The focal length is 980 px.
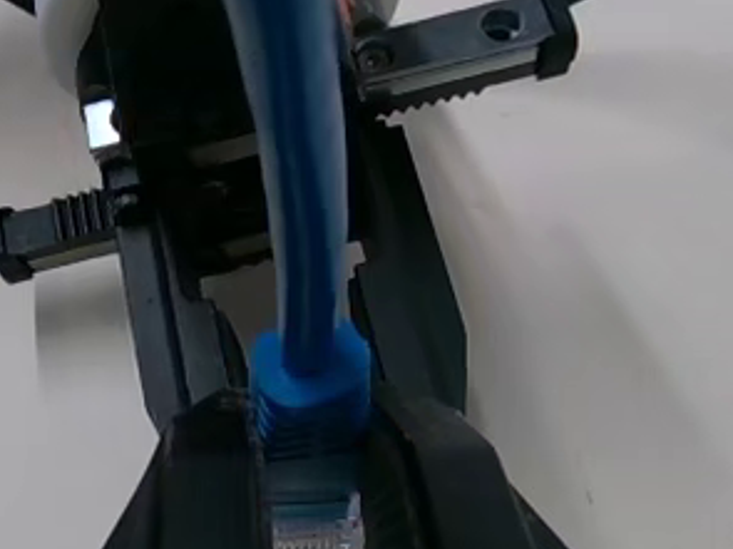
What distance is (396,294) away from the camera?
141mm

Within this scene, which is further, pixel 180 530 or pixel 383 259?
pixel 383 259

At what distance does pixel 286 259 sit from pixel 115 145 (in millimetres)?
86

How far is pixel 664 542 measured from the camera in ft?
0.545

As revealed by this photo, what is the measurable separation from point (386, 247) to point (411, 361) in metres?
0.018

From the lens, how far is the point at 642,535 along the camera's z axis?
16.7 centimetres

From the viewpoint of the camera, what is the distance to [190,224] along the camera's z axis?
0.503 ft

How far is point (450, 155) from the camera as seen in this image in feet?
0.733

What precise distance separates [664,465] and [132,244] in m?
0.097

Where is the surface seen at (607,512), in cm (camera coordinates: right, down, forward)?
(4.0, 4.0, 17.0)

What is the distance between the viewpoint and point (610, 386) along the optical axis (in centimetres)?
18.5

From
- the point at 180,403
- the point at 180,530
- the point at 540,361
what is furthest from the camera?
the point at 540,361

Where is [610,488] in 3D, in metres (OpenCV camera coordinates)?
(0.041, 0.036, 0.173)

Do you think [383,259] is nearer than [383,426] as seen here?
No

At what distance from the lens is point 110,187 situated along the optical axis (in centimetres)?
14.8

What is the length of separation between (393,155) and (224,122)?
0.088 ft

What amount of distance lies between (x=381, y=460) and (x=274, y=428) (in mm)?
11

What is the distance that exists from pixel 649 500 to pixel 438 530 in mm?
111

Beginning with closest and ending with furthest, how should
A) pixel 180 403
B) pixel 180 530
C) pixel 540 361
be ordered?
1. pixel 180 530
2. pixel 180 403
3. pixel 540 361

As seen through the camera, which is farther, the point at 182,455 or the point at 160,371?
the point at 160,371

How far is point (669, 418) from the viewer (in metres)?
0.180

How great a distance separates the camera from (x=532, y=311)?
19.6 cm

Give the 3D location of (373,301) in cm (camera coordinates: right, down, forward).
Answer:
(0.1, 0.4, 14.0)
